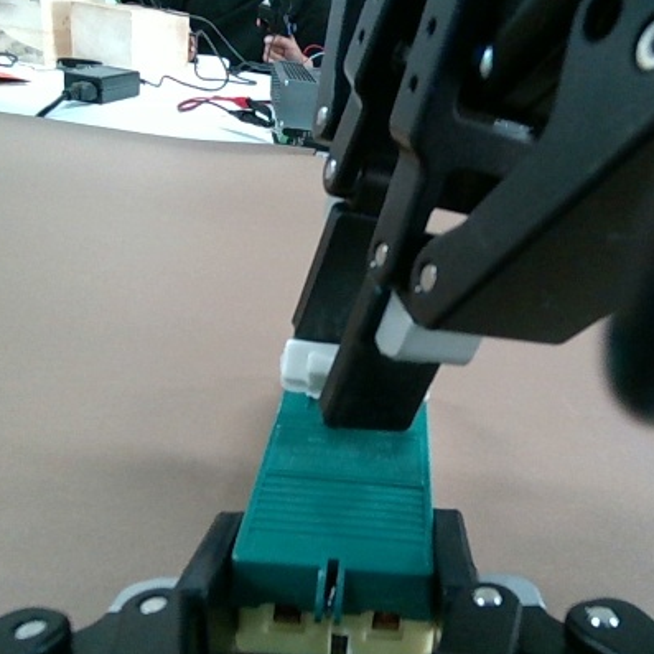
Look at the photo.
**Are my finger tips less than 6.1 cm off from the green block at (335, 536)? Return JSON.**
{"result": true}

